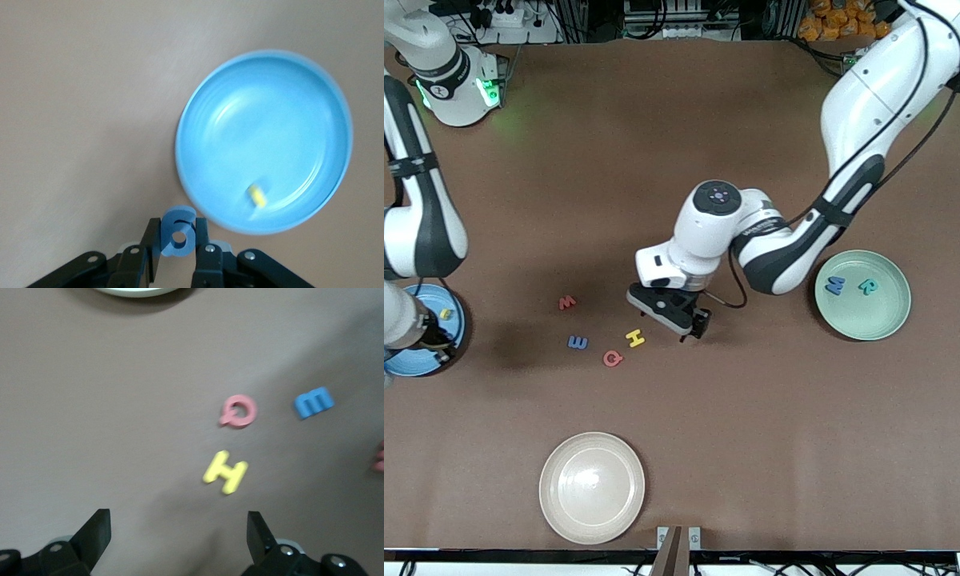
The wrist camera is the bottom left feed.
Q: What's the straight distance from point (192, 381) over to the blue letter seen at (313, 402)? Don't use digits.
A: thirteen centimetres
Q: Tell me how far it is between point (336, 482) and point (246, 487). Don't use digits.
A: nine centimetres
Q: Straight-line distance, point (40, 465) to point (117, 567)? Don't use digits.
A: twelve centimetres
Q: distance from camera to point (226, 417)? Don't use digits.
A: twenty-three centimetres
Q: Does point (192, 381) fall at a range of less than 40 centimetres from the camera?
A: yes
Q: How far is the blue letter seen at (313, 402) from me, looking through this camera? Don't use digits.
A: twenty-four centimetres
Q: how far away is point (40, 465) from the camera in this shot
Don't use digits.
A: twenty-one centimetres
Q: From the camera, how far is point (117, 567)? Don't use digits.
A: nineteen centimetres
